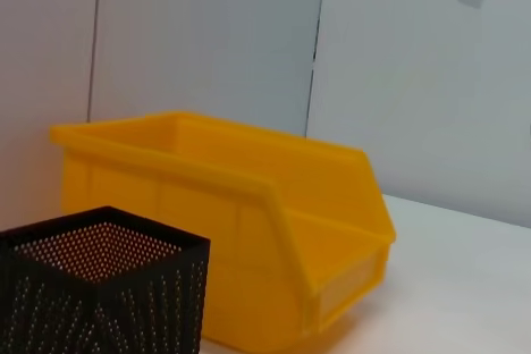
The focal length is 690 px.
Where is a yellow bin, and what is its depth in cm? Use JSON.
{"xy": [226, 212], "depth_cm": 43.9}
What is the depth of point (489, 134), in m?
0.87
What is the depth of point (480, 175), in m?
0.88
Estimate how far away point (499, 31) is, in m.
0.86
